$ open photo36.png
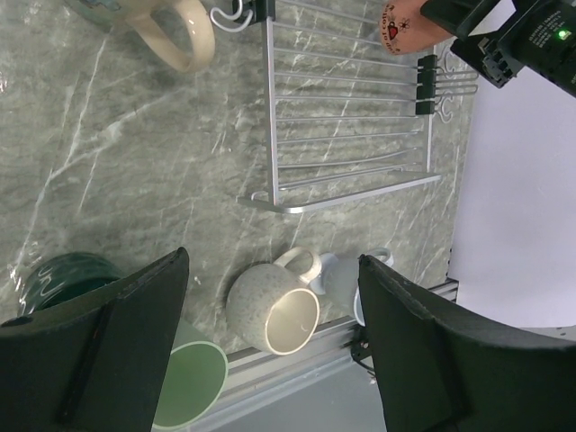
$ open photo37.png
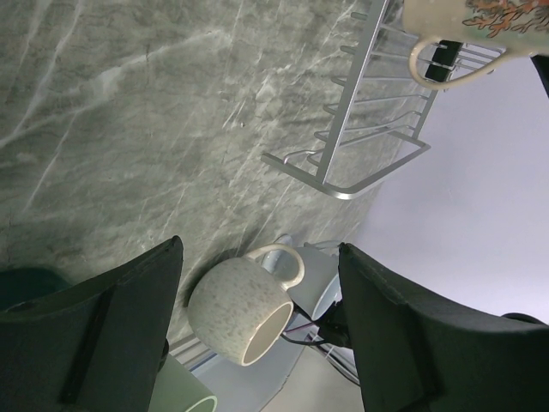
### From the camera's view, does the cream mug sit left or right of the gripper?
right

